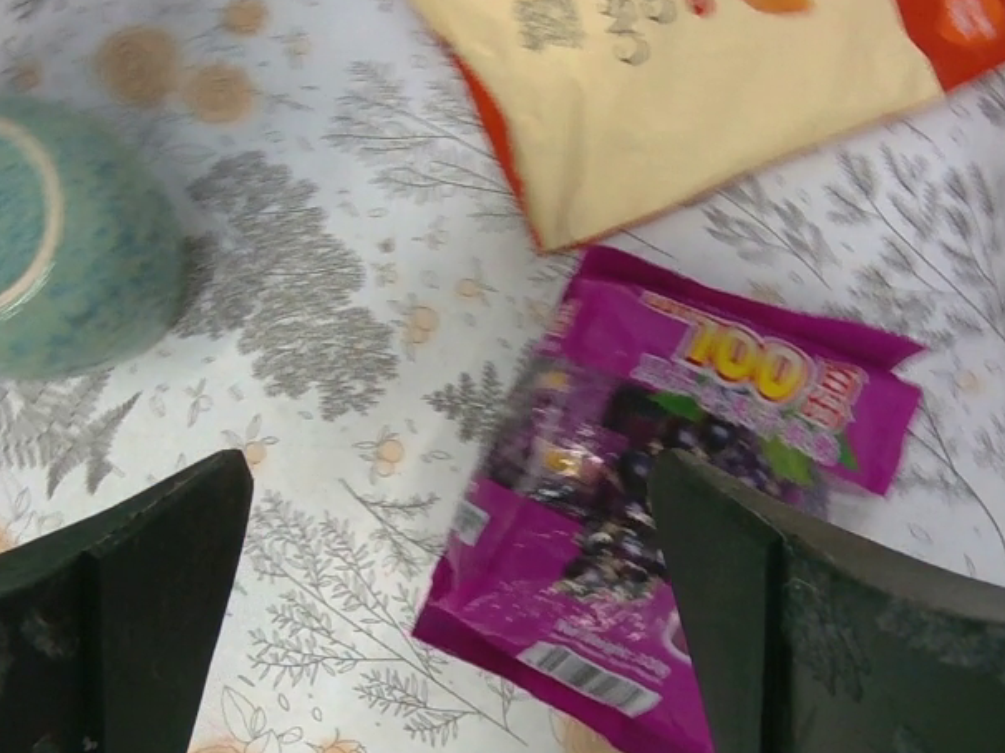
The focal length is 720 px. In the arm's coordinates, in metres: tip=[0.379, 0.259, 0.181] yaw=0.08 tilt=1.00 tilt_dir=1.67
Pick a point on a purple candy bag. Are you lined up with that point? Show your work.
Purple candy bag: at (677, 365)
Where the gripper would land, going straight down: (463, 466)
Error right in the image ≈ 0.073 m
Error up in the image ≈ 0.033 m
Image right, in the arm's axes = (cos(yaw), sin(yaw)) = (cos(0.08), sin(0.08)) = (0.997, 0.080)
Image up, in the arm's axes = (-sin(yaw), cos(yaw)) = (-0.080, 0.997)
Move = error right × image right + error up × image up = 0.073 × (0.997, 0.080) + 0.033 × (-0.080, 0.997) = (0.070, 0.039) m
Target = tip + move = (0.379, 0.259) + (0.070, 0.039) = (0.449, 0.298) m
Length of the move = √(0.070² + 0.039²) = 0.080 m
Lined up (within 0.02 m)? 0.080 ≥ 0.02, so no
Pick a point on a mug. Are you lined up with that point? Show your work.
Mug: at (9, 244)
Where the gripper would land, going straight down: (463, 466)
Error right in the image ≈ -0.152 m
Error up in the image ≈ 0.074 m
Image right, in the arm's axes = (cos(yaw), sin(yaw)) = (cos(0.08), sin(0.08)) = (0.997, 0.080)
Image up, in the arm's axes = (-sin(yaw), cos(yaw)) = (-0.080, 0.997)
Move = error right × image right + error up × image up = -0.152 × (0.997, 0.080) + 0.074 × (-0.080, 0.997) = (-0.157, 0.062) m
Target = tip + move = (0.379, 0.259) + (-0.157, 0.062) = (0.222, 0.321) m
Length of the move = √((-0.157)² + 0.062²) = 0.169 m
Lined up (within 0.02 m)? 0.169 ≥ 0.02, so no
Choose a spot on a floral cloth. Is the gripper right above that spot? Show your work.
Floral cloth: at (267, 75)
Where the gripper would land, going straight down: (463, 466)
Error right in the image ≈ -0.089 m
Error up in the image ≈ 0.178 m
Image right, in the arm's axes = (cos(yaw), sin(yaw)) = (cos(0.08), sin(0.08)) = (0.997, 0.080)
Image up, in the arm's axes = (-sin(yaw), cos(yaw)) = (-0.080, 0.997)
Move = error right × image right + error up × image up = -0.089 × (0.997, 0.080) + 0.178 × (-0.080, 0.997) = (-0.103, 0.170) m
Target = tip + move = (0.379, 0.259) + (-0.103, 0.170) = (0.276, 0.429) m
Length of the move = √((-0.103)² + 0.170²) = 0.199 m
Lined up (within 0.02 m)? 0.199 ≥ 0.02, so no
